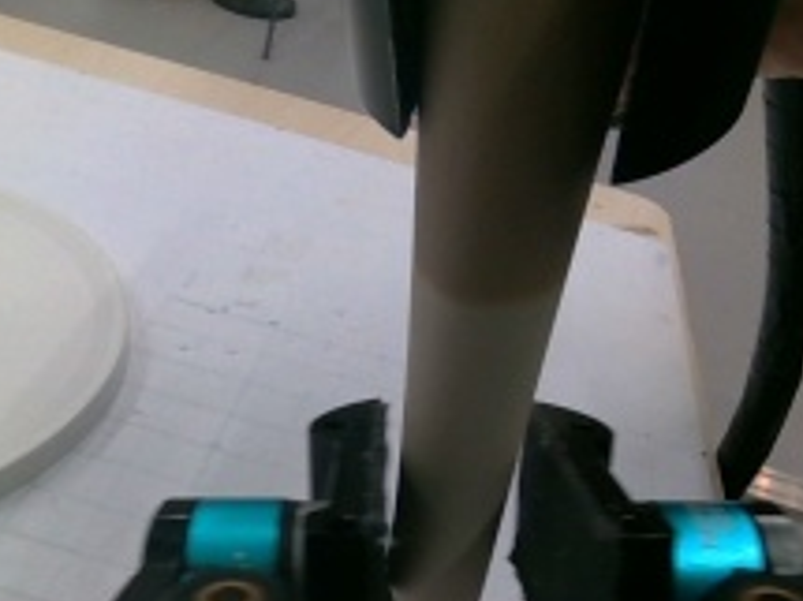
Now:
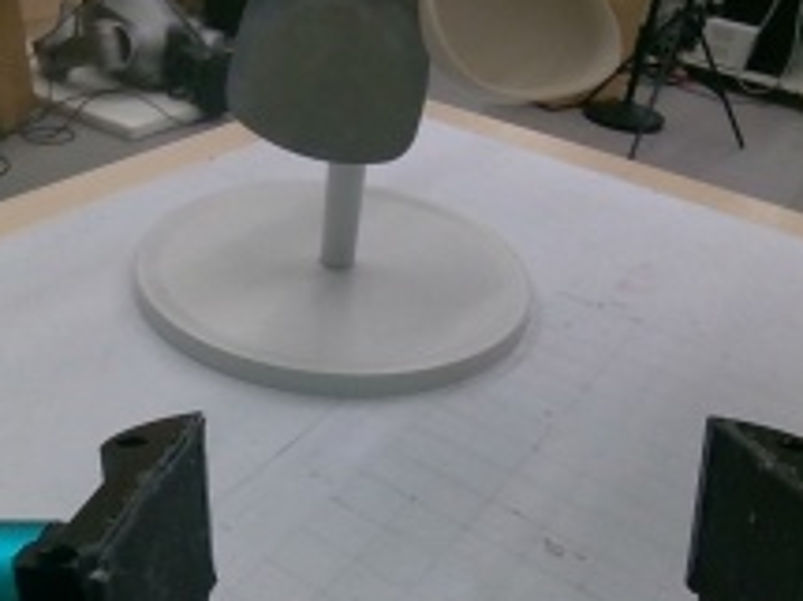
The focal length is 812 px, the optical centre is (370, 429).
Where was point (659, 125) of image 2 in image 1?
[291, 10]
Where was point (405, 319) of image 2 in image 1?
out of view
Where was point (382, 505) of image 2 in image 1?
out of view
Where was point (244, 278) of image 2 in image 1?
out of view
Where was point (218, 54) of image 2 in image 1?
out of view
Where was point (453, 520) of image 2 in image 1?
out of view
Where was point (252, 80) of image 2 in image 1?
out of view
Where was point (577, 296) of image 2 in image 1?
[194, 300]
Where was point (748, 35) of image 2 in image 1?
out of view
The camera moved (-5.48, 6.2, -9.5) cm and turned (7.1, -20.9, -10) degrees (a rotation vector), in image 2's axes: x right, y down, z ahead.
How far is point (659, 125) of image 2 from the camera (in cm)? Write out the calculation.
In image 1: (291, 10)
Lens distortion: small
Without the rotation = (291, 10) rotated by (-7.1, 20.9, 10) degrees = (654, 133)
Parallax in y = 133 − 125 = 8 px, too small to triangulate
Depth by eye ≈ 272.1 cm
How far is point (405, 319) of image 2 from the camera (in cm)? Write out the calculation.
In image 1: out of view, so can't triangulate
Depth by eye ≈ 39.5 cm
